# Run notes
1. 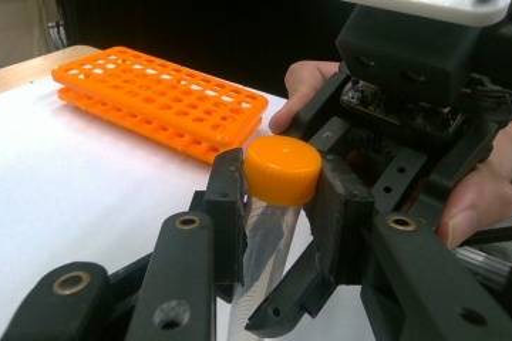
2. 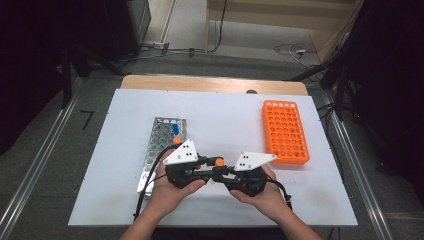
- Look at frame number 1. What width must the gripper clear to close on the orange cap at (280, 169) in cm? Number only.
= 2.3
